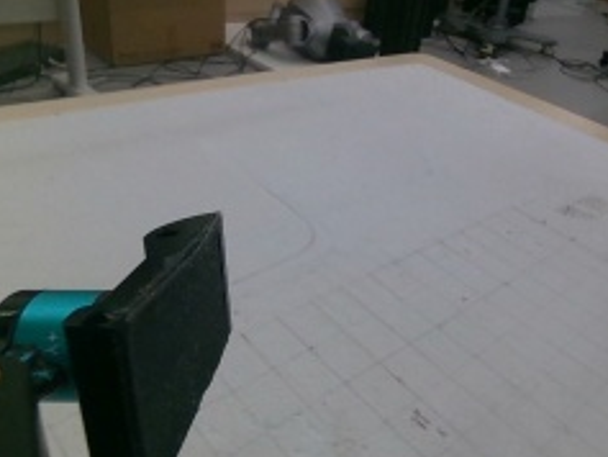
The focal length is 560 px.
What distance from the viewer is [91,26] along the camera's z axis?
7.772ft

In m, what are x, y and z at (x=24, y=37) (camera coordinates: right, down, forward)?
(-1.072, -0.742, 2.286)

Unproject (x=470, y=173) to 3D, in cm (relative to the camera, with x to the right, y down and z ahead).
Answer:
(12.7, -4.2, 41.0)

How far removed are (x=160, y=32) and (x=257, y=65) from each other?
41.7cm

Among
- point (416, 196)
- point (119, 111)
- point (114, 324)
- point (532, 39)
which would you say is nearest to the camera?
point (114, 324)

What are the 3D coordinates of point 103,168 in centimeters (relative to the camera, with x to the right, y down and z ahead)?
(-12.4, -3.8, 36.6)

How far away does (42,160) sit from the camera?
0.368 metres

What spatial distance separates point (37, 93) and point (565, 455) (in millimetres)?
2174

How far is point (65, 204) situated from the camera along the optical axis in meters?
0.328

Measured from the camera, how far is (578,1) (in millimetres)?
5030

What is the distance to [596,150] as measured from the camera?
18.67 inches

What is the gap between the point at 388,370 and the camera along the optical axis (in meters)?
0.241

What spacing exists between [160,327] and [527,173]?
0.398 metres

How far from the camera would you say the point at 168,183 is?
0.358m

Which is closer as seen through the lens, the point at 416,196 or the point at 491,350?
the point at 491,350

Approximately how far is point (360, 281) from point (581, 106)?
2722 millimetres

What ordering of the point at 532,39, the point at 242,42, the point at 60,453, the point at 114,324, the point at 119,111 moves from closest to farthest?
the point at 114,324
the point at 60,453
the point at 119,111
the point at 242,42
the point at 532,39

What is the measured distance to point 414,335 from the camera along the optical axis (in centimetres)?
26.0

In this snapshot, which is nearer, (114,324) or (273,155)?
(114,324)

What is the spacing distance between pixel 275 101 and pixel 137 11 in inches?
80.90

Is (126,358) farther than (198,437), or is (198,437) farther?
(198,437)

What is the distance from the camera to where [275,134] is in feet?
1.422

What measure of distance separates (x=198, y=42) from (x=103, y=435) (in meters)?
2.631
